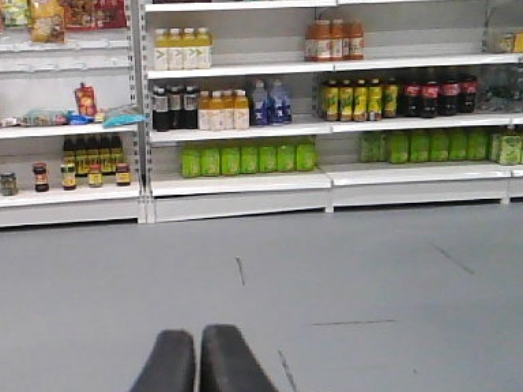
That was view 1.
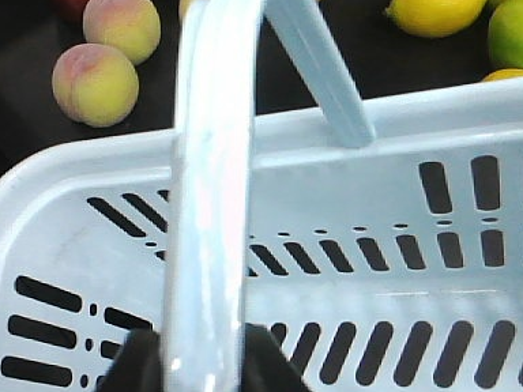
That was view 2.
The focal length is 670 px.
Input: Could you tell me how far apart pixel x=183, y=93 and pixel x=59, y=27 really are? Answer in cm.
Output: It's about 65 cm.
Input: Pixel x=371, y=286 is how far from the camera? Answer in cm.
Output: Around 34 cm.
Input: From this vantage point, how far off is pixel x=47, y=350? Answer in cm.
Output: It's 28 cm away.
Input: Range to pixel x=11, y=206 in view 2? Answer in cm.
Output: The camera is 26 cm from pixel x=11, y=206 in view 2.
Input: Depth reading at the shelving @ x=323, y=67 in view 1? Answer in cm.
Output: The camera is 328 cm from the shelving @ x=323, y=67 in view 1.
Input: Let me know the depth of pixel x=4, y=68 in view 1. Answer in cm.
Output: Roughly 325 cm.
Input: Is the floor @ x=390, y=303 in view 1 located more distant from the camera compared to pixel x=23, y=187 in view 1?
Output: No
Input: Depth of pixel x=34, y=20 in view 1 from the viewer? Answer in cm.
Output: It's about 319 cm away.
